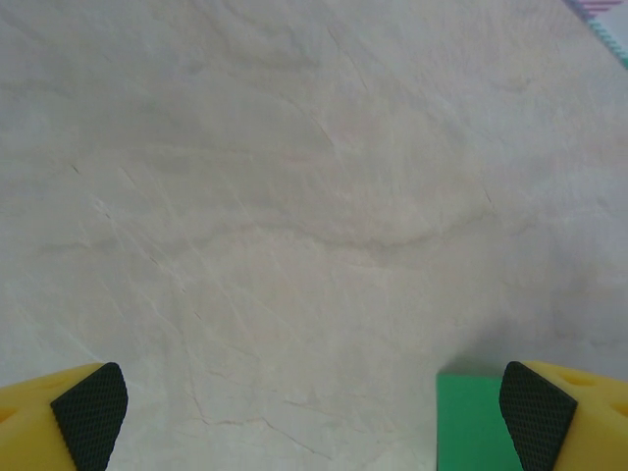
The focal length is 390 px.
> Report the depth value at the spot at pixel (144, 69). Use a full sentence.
The spot at pixel (144, 69) has a depth from the camera of 8.4in.
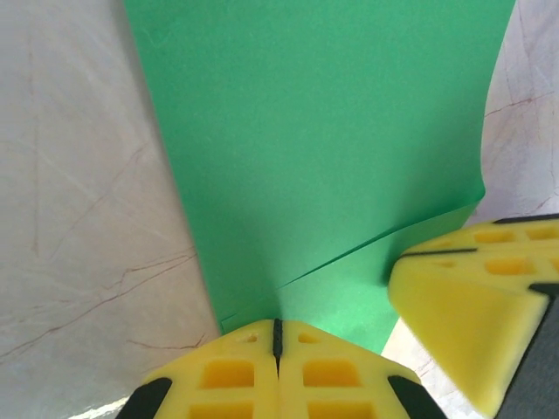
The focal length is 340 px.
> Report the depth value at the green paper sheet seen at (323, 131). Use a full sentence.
The green paper sheet seen at (323, 131) has a depth from the camera of 3.1in.
